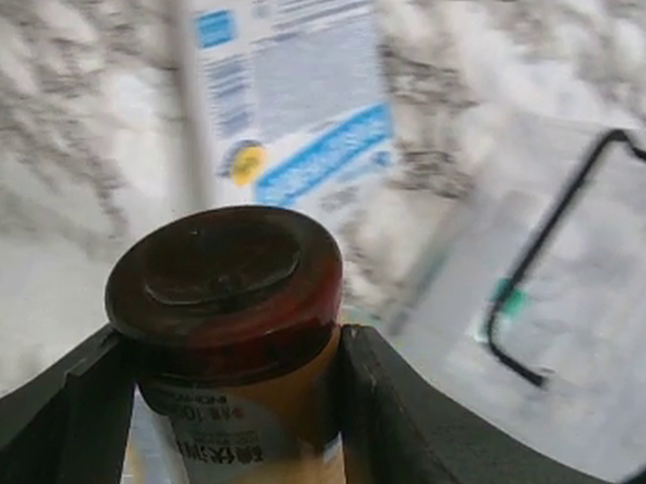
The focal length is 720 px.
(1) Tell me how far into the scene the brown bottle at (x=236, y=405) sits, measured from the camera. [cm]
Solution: 12.4 cm
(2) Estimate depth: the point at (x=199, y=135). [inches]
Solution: 10.1 in
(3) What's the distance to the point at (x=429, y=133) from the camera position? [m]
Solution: 0.354 m
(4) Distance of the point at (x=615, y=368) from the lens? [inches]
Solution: 11.2 in
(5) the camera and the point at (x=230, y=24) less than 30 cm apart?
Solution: yes
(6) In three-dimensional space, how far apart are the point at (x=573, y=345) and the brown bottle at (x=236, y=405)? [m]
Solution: 0.204 m
